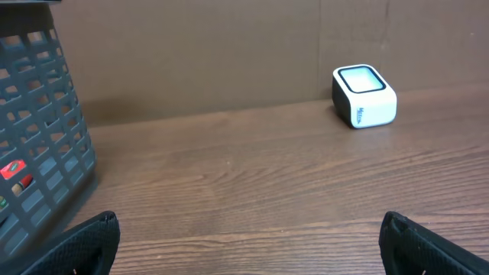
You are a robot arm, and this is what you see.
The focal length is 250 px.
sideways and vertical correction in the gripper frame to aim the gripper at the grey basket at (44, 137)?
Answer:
24.2 centimeters left, 5.8 centimeters down
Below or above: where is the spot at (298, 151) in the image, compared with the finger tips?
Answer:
above
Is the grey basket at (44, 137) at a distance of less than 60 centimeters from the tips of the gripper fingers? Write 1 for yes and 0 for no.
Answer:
1
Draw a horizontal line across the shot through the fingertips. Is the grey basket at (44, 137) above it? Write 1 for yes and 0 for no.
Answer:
1
